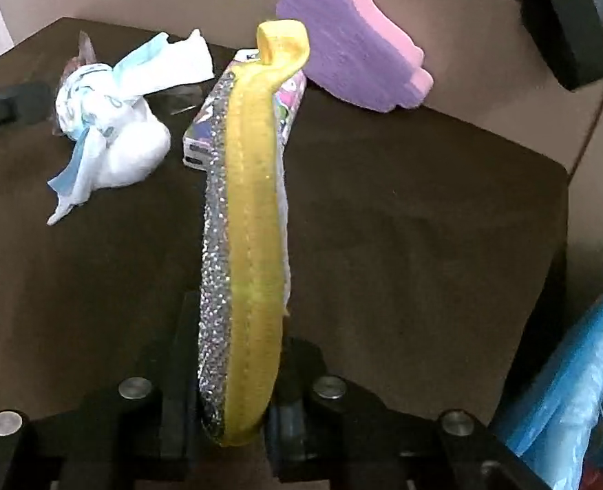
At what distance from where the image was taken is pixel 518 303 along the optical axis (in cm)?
18.9

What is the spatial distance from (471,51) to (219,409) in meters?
0.24

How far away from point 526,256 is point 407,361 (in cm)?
8.9

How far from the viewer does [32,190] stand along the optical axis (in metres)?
0.24

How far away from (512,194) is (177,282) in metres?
0.19

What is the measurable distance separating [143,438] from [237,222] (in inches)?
1.73

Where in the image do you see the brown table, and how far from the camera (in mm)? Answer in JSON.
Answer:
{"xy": [405, 226], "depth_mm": 217}

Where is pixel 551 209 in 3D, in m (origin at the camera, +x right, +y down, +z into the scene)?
(0.150, -0.016, 0.221)

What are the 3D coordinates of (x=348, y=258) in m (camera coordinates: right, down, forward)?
(0.023, 0.007, 0.206)

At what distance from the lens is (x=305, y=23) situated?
24.6 centimetres

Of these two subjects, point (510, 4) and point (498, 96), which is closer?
point (510, 4)

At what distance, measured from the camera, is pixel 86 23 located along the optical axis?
1.364 feet

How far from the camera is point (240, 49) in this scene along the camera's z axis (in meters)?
0.33

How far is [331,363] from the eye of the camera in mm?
176

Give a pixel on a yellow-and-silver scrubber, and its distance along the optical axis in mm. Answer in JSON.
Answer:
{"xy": [244, 226], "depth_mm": 69}

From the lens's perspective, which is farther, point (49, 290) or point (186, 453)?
point (49, 290)

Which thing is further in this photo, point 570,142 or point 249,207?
point 570,142

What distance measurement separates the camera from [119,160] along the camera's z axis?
22.1 centimetres

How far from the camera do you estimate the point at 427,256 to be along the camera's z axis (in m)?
0.21
